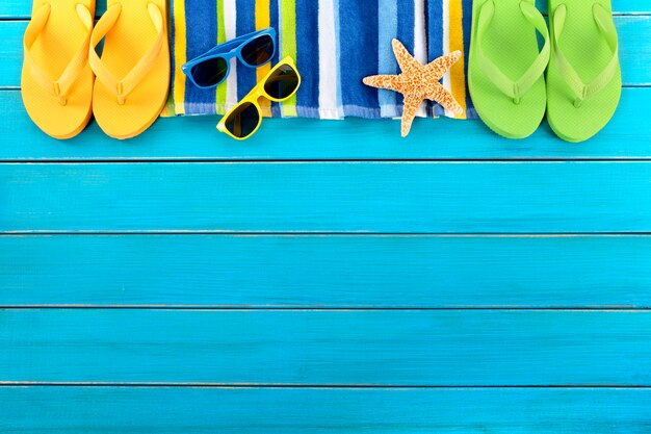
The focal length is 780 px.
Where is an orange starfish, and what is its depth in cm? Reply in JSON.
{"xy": [418, 83], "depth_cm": 113.4}
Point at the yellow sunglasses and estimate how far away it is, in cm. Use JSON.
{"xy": [250, 103], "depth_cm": 114.5}
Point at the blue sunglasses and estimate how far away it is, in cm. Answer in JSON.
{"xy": [229, 50], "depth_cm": 115.3}
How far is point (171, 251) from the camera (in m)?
1.182
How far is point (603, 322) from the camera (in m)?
1.173
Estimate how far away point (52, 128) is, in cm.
116.7
